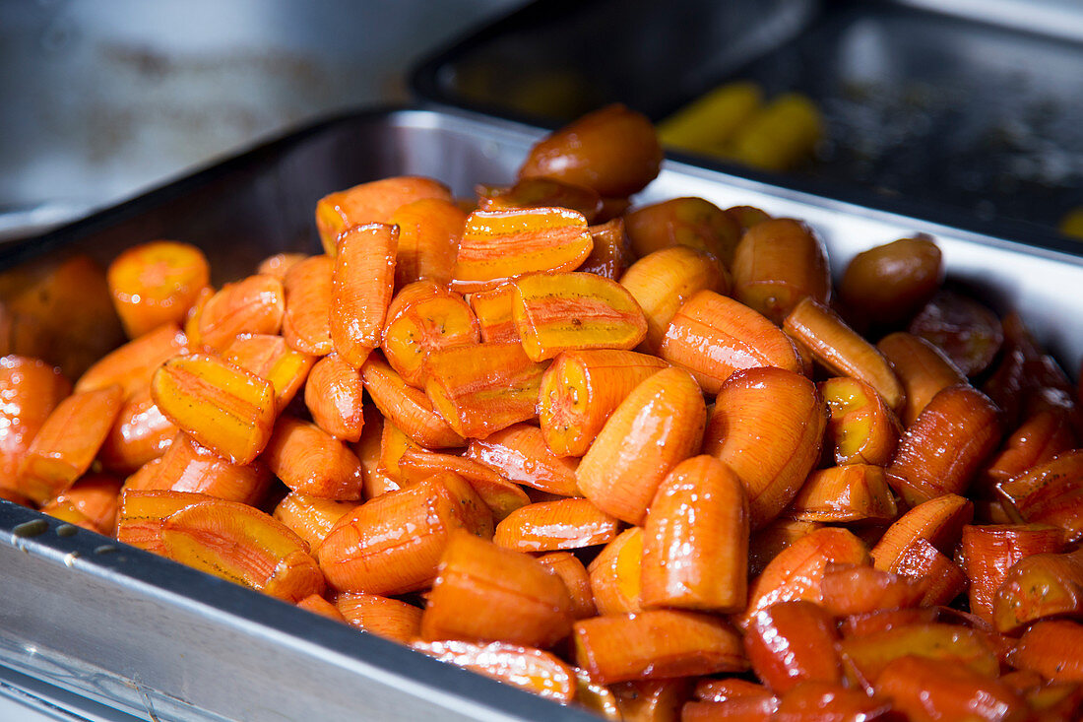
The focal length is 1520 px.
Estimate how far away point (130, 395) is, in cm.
53.7
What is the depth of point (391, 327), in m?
0.474
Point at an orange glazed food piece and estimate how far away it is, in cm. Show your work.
Position in the image: (401, 536)
Edges: (327, 574), (477, 496)
Size in pixels = sqrt((477 - 327)^2 + (574 - 496)^2) = 169 px
Actual size: about 5.0 cm
Distance from the camera = focal length * actual size / size in pixels = 1520 * 5.0 / 169 = 45.0 cm
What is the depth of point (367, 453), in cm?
49.3
